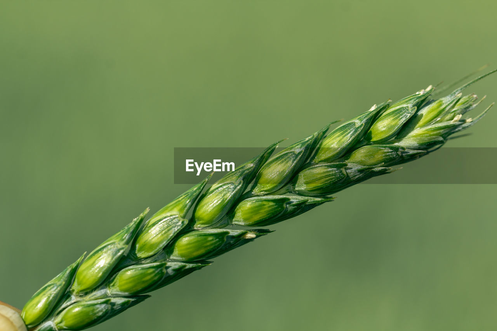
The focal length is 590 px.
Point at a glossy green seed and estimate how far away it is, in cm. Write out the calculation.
Location: (272, 209)
Endpoints: (231, 217), (332, 199)
Apparent size = √((332 - 231)² + (217 - 199)²) = 103 px
Physical size ≈ 1.2 cm
Depth = focal length × physical size / apparent size = 590 × 1.2 / 103 = 6.9 cm
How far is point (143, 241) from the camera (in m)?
0.069
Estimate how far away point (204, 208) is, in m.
0.070
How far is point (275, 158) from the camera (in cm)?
7.2
